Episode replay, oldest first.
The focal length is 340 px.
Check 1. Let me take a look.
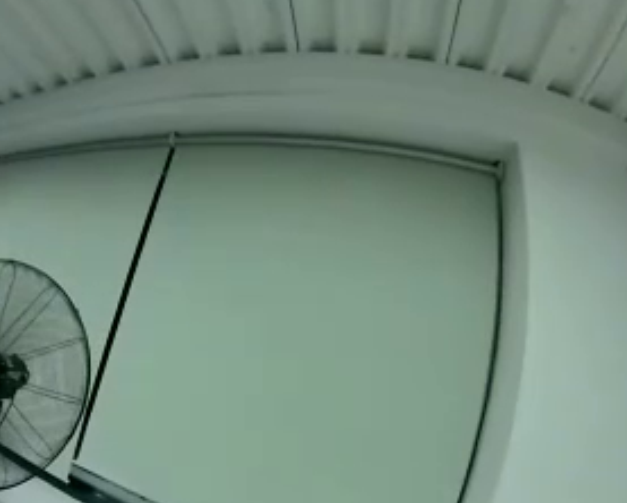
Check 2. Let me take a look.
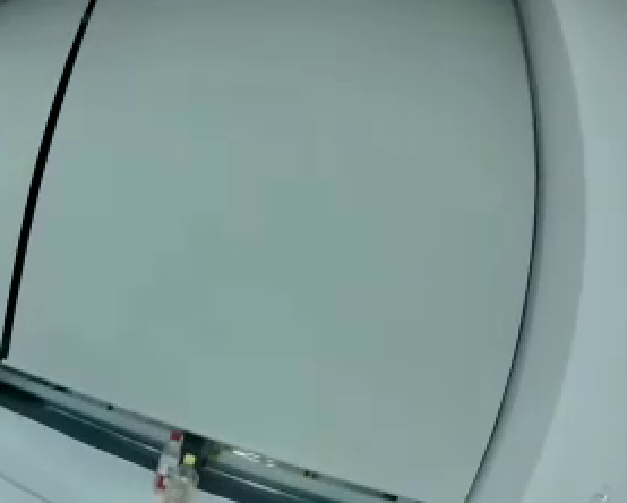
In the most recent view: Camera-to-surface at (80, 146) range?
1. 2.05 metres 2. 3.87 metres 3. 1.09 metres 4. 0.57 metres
3
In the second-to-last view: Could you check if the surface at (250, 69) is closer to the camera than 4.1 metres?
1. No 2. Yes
2
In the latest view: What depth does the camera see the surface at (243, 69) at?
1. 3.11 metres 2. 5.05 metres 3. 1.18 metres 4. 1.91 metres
3
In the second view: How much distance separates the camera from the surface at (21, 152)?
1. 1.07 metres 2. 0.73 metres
1
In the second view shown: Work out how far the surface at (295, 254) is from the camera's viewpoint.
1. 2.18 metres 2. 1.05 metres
2
